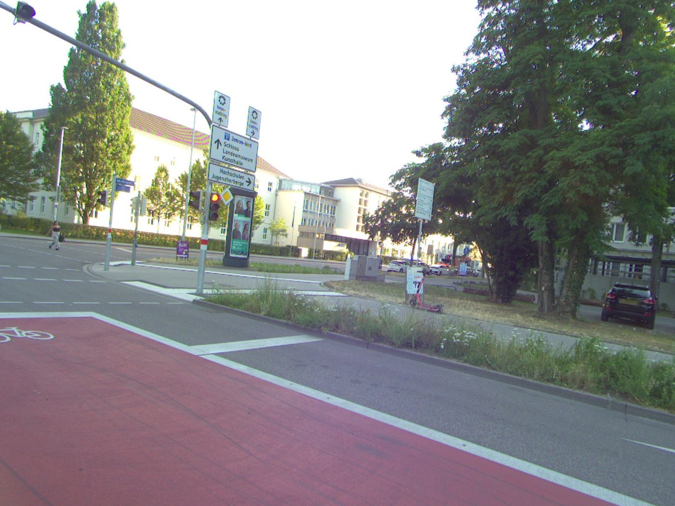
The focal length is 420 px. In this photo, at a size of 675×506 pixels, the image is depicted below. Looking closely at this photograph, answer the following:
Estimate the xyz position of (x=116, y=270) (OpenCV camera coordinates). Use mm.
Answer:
(-8903, 697, 17150)

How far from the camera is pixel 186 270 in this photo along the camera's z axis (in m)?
20.1

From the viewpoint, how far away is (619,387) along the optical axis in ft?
19.7

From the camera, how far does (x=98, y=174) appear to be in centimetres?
3992

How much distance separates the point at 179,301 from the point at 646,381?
34.0 ft

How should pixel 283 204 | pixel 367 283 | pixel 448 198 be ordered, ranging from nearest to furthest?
1. pixel 448 198
2. pixel 367 283
3. pixel 283 204

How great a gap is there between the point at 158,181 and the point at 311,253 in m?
21.6

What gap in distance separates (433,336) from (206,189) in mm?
45199

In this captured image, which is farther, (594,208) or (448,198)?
(448,198)

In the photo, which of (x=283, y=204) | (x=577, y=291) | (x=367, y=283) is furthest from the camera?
(x=283, y=204)

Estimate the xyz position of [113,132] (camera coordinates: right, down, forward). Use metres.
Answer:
(-20.30, -10.56, 39.04)

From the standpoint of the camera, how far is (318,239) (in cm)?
6548

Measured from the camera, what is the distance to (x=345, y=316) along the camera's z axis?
8.78m

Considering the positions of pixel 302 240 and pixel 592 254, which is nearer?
pixel 592 254

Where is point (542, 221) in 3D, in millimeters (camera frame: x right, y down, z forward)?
(6703, -992, 13345)

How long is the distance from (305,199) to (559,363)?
2746 inches

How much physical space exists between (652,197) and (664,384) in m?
8.93

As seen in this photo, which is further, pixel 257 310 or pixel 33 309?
pixel 257 310

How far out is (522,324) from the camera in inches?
453

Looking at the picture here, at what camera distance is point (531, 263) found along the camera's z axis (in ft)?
65.8

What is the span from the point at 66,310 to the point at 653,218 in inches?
603

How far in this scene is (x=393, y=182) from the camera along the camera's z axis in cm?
3839

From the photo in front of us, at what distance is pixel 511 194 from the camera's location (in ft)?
52.8
